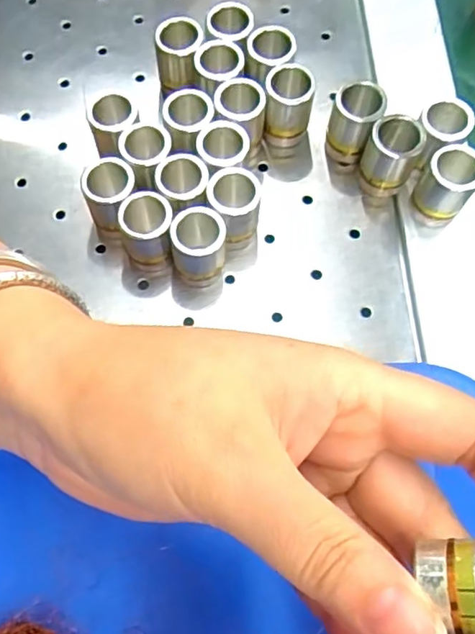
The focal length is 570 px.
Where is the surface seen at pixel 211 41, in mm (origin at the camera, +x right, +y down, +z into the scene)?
(-13, -127, 277)

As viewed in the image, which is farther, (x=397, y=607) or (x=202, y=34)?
(x=202, y=34)

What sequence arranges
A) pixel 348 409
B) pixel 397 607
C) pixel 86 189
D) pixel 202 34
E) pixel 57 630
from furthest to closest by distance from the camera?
pixel 202 34 > pixel 86 189 > pixel 57 630 > pixel 348 409 > pixel 397 607

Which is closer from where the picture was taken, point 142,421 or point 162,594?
point 142,421

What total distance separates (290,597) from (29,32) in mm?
313

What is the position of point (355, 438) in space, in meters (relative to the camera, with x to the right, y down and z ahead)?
(0.029, 0.031, 0.144)

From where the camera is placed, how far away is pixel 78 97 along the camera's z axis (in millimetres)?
311

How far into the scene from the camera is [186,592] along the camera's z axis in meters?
0.208

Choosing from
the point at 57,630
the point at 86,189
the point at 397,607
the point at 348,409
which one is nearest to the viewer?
the point at 397,607

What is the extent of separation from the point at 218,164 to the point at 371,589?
187 mm

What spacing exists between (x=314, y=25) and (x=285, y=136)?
7.9cm

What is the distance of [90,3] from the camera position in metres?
0.326

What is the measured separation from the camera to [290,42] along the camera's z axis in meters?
0.276

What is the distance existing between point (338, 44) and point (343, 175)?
3.09 inches

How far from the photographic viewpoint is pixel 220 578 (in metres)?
0.210

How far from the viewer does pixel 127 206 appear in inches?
9.70

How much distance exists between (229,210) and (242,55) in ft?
0.267

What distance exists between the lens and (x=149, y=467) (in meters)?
0.125

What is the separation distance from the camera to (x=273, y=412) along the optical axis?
134 millimetres

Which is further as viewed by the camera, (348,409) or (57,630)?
(57,630)

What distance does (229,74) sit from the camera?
27.1cm

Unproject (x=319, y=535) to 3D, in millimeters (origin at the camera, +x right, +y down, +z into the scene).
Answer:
(17, 46, 119)
